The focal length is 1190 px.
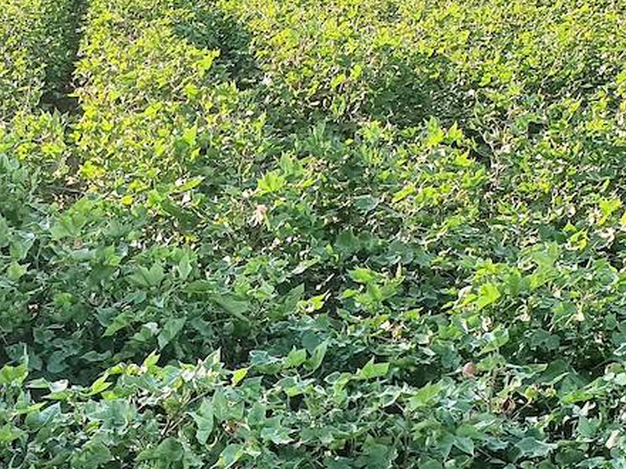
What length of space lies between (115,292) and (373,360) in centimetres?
102

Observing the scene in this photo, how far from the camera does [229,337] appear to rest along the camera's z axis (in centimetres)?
456

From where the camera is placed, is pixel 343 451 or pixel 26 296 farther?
pixel 26 296

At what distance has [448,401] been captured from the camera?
3661 millimetres

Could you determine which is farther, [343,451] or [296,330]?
[296,330]

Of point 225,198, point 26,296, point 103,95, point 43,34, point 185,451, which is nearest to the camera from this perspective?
point 185,451

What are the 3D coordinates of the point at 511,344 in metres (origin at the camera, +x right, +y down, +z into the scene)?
(0.68, 0.39, 4.34)

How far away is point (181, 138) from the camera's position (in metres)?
6.04

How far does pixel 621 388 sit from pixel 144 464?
1546 millimetres

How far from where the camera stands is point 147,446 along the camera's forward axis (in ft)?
11.1

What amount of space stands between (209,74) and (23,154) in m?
2.71

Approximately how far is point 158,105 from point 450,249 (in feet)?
7.29

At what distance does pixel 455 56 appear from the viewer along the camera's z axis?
8.68 meters

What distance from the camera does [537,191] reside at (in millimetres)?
6088

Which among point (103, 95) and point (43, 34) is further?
point (43, 34)

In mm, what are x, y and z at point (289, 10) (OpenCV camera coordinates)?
(-227, -1951, 10544)

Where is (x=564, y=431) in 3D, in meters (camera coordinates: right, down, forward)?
(0.79, 0.64, 4.00)

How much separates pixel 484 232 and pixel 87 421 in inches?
105

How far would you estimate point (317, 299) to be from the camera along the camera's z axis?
4.48 m

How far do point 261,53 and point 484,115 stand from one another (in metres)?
2.47

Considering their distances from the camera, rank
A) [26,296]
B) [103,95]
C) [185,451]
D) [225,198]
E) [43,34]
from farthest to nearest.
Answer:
[43,34]
[103,95]
[225,198]
[26,296]
[185,451]

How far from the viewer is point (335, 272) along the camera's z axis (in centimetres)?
550

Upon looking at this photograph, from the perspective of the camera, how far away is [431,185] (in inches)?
229
